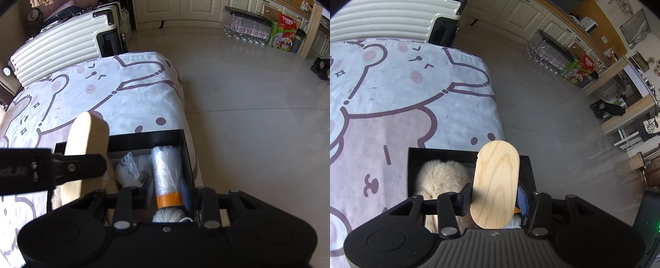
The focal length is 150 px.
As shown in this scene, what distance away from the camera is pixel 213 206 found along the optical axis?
7.2 centimetres

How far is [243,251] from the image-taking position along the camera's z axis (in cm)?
3.9

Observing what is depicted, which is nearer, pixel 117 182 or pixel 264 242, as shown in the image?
pixel 264 242

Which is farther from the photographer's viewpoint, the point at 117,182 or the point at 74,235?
the point at 117,182

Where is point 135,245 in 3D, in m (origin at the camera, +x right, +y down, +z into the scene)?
(-0.012, 0.035, 0.046)

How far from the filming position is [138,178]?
195 mm

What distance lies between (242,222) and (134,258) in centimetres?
4.6

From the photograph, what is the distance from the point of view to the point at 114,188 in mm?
175

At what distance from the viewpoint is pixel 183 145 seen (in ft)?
0.65

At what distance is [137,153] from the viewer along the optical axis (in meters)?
0.23

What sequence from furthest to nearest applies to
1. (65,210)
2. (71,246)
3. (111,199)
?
(111,199) → (65,210) → (71,246)

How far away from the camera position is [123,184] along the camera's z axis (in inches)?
7.42

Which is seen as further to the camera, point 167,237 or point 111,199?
point 111,199

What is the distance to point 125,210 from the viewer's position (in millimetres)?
69

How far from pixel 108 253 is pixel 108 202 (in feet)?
0.16

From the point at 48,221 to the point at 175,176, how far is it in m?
0.15

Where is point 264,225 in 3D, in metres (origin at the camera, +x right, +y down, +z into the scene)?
(0.041, 0.034, 0.050)

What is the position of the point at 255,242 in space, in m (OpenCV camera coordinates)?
(0.032, 0.035, 0.041)

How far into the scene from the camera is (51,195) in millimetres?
133

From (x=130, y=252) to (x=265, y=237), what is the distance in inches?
2.00

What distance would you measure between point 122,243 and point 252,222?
0.178 ft

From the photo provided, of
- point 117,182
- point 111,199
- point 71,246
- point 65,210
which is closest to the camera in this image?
point 71,246
